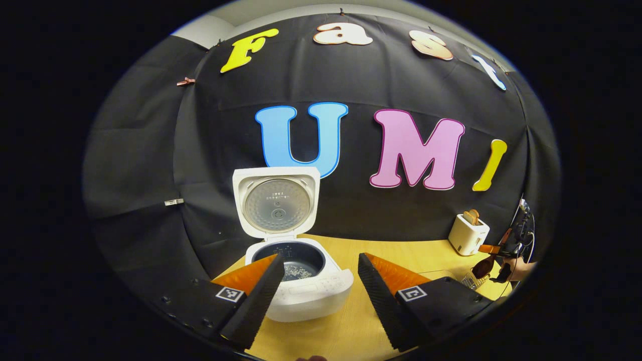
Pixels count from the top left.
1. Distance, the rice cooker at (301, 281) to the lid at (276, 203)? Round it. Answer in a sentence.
The distance is about 0.26 meters.
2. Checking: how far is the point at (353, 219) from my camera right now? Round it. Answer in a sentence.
It's about 0.65 meters away.
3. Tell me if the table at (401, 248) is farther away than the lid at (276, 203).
Yes
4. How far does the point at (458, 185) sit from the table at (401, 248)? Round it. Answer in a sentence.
It's about 0.41 meters.
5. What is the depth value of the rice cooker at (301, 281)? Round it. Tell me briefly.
Roughly 0.29 meters from the viewpoint.
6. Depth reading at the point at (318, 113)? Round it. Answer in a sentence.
It's 0.50 meters away.
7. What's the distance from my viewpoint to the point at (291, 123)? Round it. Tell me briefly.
Maybe 0.53 meters.
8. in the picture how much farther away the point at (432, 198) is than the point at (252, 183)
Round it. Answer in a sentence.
The gap is 0.15 meters.
